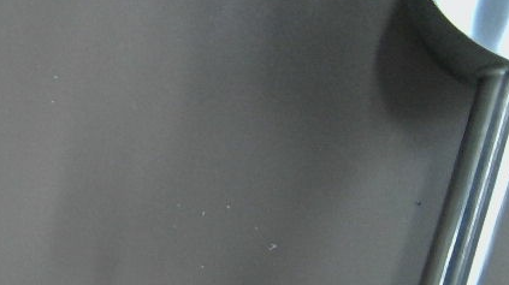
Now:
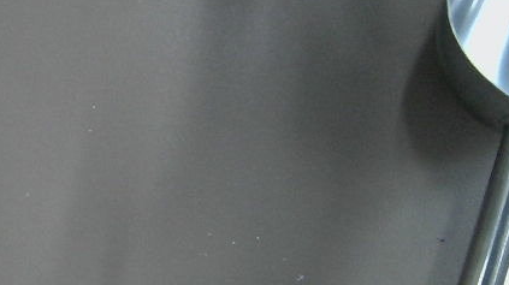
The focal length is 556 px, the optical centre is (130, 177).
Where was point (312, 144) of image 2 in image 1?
[282, 109]
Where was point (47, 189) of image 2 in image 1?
[10, 164]
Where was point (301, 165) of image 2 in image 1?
[271, 130]
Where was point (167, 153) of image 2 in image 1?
[133, 122]
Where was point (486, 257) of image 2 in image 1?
[459, 218]
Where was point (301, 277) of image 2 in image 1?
[273, 246]
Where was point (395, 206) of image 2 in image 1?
[369, 169]
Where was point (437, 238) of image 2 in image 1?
[412, 201]
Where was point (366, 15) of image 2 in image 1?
out of view
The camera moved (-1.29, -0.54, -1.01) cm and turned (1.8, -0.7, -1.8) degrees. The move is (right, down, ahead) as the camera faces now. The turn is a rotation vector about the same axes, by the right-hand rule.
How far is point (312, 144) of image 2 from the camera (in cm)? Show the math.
Same point in image 1: (282, 109)
Lens distortion: small
Without the rotation = (282, 109) rotated by (-1.8, 0.7, 1.8) degrees = (291, 131)
Shift in x = 291 - 312 = -21 px
Pixels from centre = 291 - 130 = 161 px
Depth = (focal length * move right - pixels from centre * move ahead) / shift = (556 * (-1.29) - 161 * (-1.01)) / (-21) = (-717.24 - (-162.61)) / (-21) = -554.63 / (-21) = 26.4 cm
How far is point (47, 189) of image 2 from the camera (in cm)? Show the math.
Same point in image 1: (10, 164)
Lens distortion: small
Without the rotation = (10, 164) rotated by (-1.8, 0.7, 1.8) degrees = (17, 178)
Shift in x = 17 - 47 = -30 px
Pixels from centre = 17 - 130 = -113 px
Depth = (focal length * move right - pixels from centre * move ahead) / shift = (556 * (-1.29) - (-113) * (-1.01)) / (-30) = (-717.24 - 114.13) / (-30) = -831.37 / (-30) = 27.7 cm
